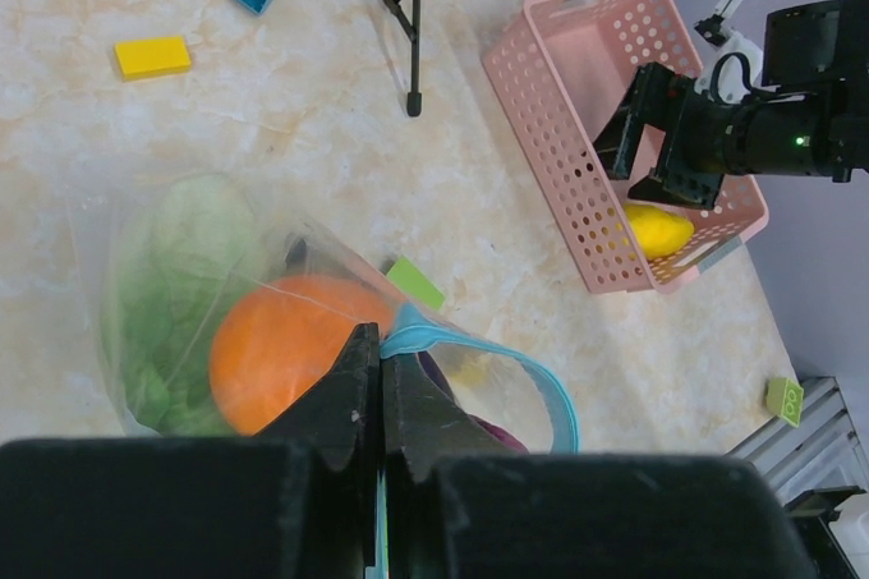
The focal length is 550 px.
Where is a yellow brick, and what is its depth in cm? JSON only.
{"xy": [157, 55], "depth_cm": 41.3}
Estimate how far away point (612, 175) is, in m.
0.498
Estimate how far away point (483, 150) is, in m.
0.541
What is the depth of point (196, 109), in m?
0.430
